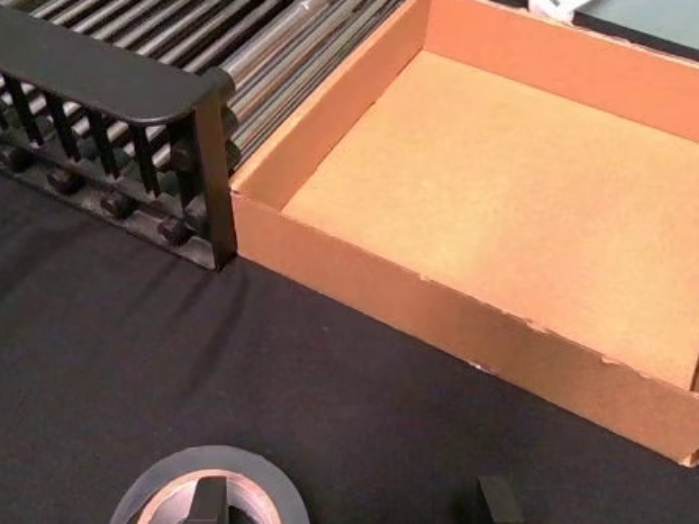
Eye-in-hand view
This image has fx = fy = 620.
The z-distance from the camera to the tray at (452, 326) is 229 millimetres.
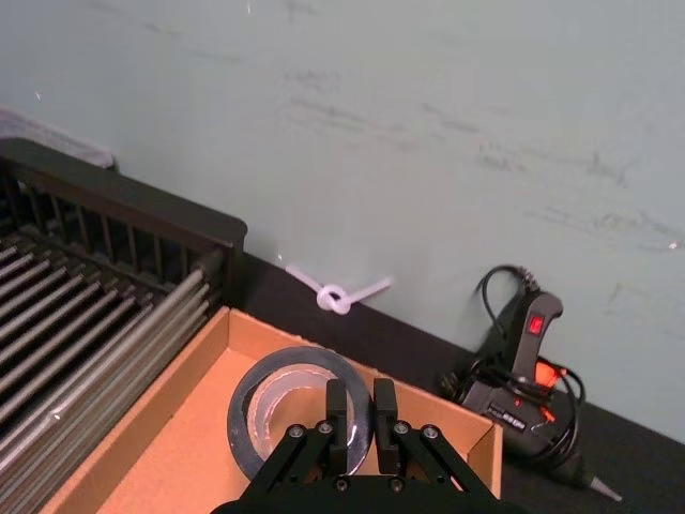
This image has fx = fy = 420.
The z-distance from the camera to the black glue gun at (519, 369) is 276 millimetres.
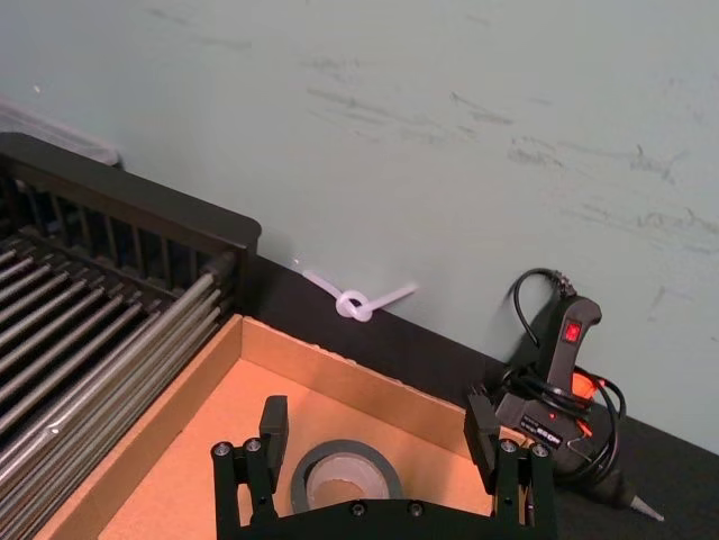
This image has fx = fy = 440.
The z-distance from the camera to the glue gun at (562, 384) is 268 millimetres.
